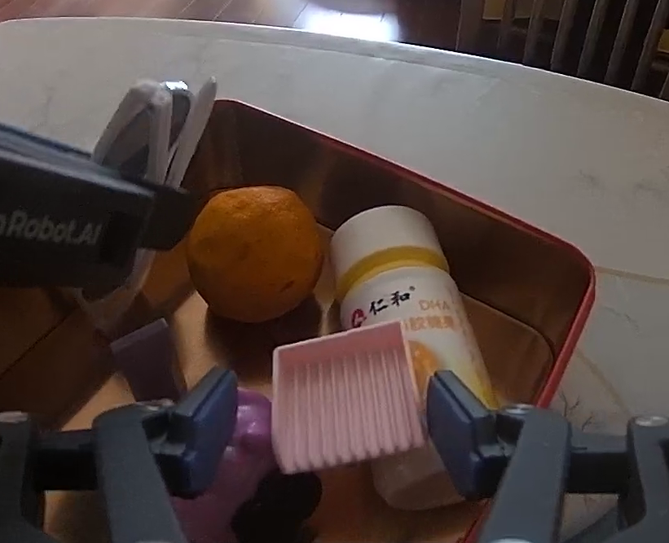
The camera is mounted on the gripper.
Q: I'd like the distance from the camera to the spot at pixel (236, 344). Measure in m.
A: 0.242 m.
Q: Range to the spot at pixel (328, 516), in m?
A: 0.193 m.
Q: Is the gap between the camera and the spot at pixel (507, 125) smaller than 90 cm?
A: Yes.
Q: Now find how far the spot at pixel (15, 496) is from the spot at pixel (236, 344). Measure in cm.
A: 17.6 cm.
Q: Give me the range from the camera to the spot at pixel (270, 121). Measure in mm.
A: 249 mm.
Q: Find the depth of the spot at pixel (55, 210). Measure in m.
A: 0.084 m.
